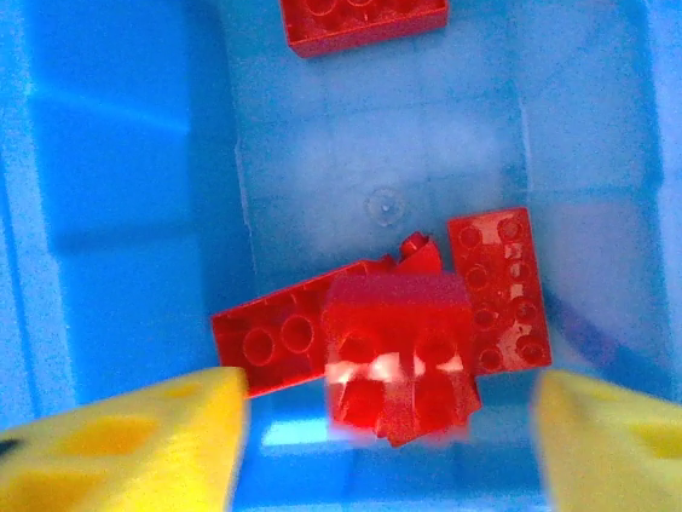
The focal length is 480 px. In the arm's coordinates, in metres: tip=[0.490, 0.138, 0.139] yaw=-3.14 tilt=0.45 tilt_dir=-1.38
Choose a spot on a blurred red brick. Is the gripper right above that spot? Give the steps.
Blurred red brick: pixel (399, 355)
Going straight down, the gripper lands at: (398, 358)
Error right in the image ≈ 0.000 m
Error up in the image ≈ 0.000 m
Image right, in the arm's axes = (cos(yaw), sin(yaw)) = (cos(-3.14), sin(-3.14)) = (-1.000, -0.002)
Image up, in the arm's axes = (-sin(yaw), cos(yaw)) = (0.002, -1.000)
Move = error right × image right + error up × image up = 0.000 × (-1.000, -0.002) + 0.000 × (0.002, -1.000) = (0.000, 0.000) m
Goal = tip + move = (0.490, 0.138) + (0.000, 0.000) = (0.490, 0.138) m
Distance to move = √(0.000² + 0.000²) = 0.000 m
Lined up (within 0.02 m)? 0.000 < 0.02, so yes
